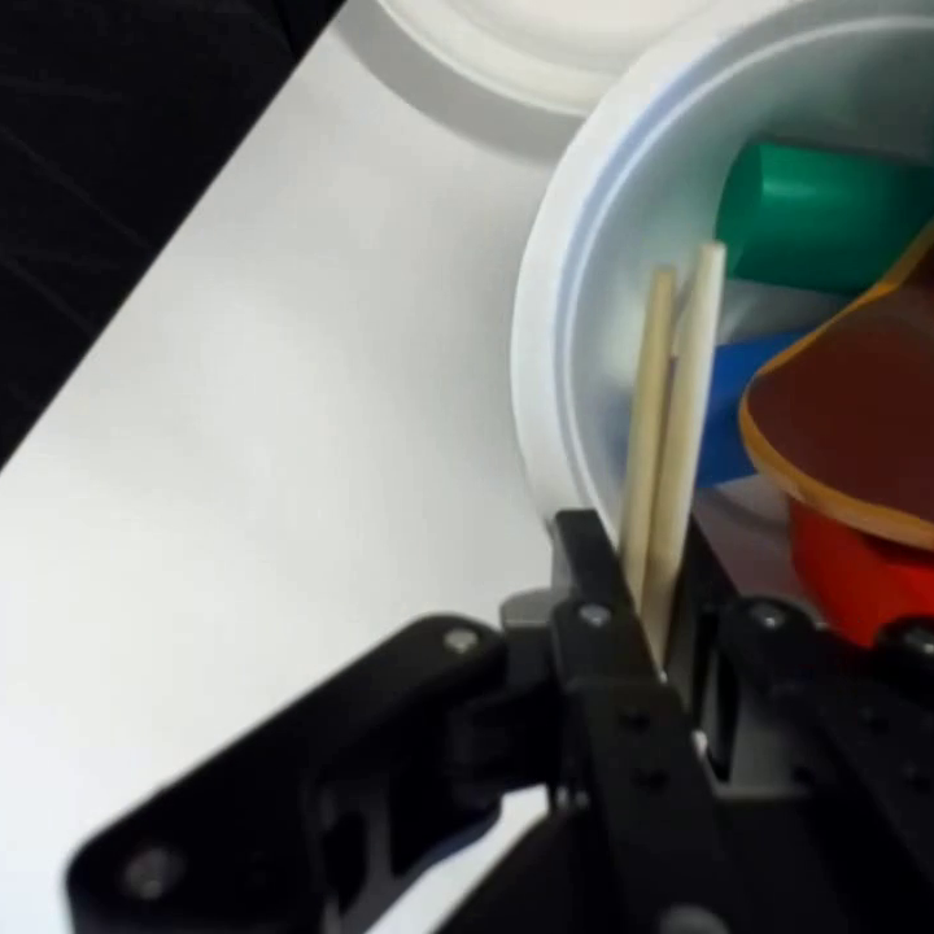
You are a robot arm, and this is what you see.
What width must the gripper clear to close on the green cylinder located at (825, 212)?
A. 0.029 meters
B. 0.054 meters
A
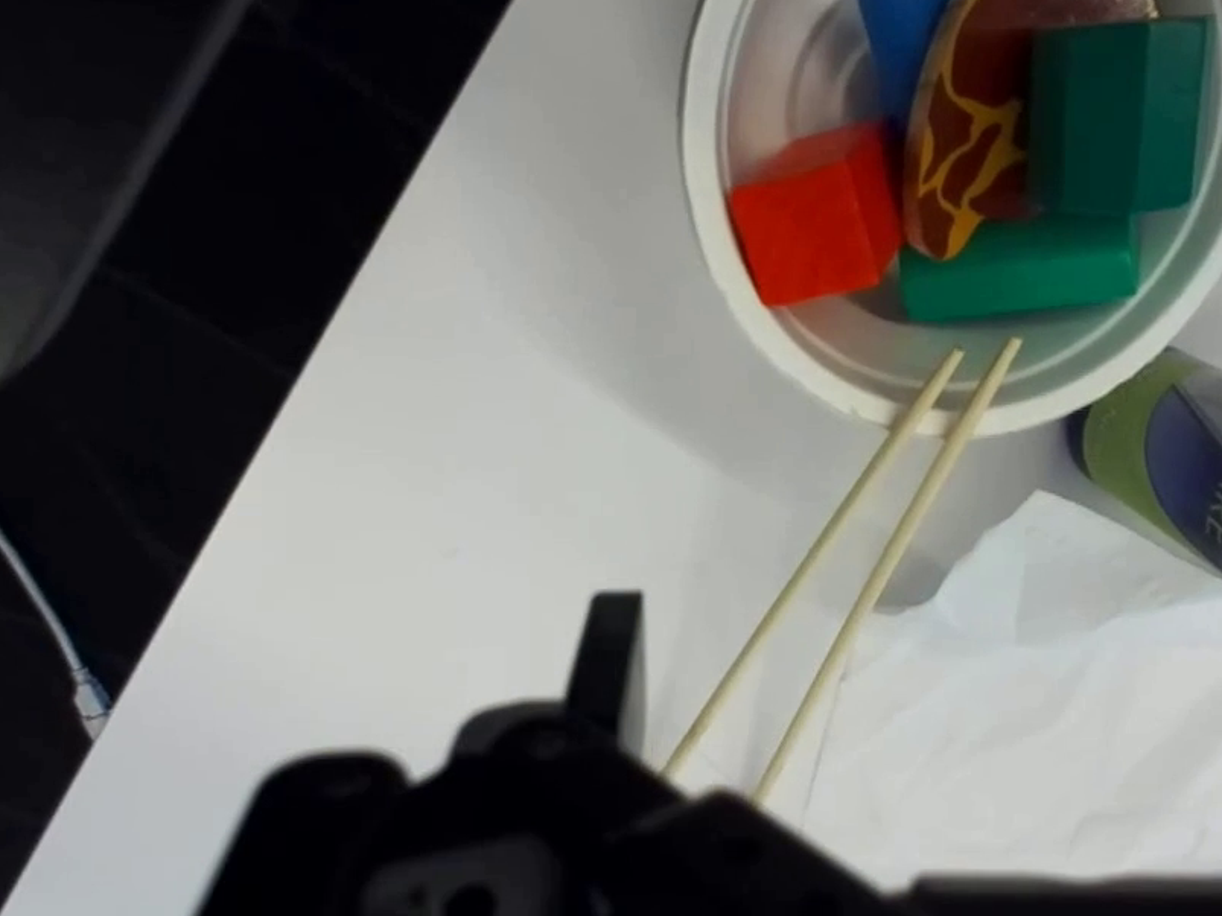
What width must the gripper clear to close on the darker green block located at (1120, 72)?
A. 0.197 meters
B. 0.065 meters
C. 0.113 meters
D. 0.038 meters
D
